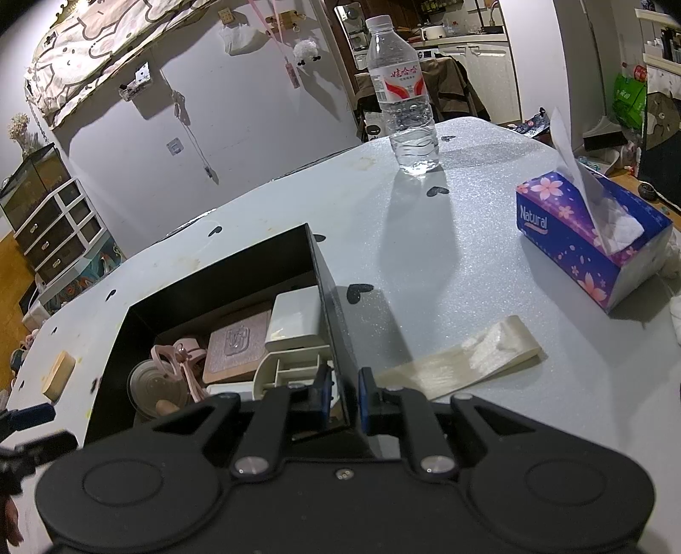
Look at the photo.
[request] I want to know how far the spot at 272,127 is from the camera.
A: 45.5 centimeters
B: 99.9 centimeters
[reply] B
[request] Between the spot at 545,385 and the spot at 299,43, how far is it?
A: 77.1 centimeters
B: 113.5 centimeters
C: 167.0 centimeters
D: 245.8 centimeters
[reply] B
[request] Can you tell how much farther the camera is from the spot at 360,348 than from the spot at 545,385?
A: 3.1 centimeters
B: 6.8 centimeters
[reply] B
